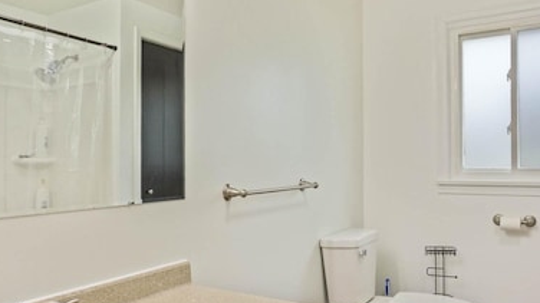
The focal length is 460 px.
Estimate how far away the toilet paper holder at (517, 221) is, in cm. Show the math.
Opposite edges: (492, 221), (537, 223)
True span: about 25.5 cm
Apparent span = sqrt((537 - 492)^2 + (223 - 221)^2) = 45 px
Depth = focal length * true span / apparent span = 460 * 25.5 / 45 = 260.7 cm
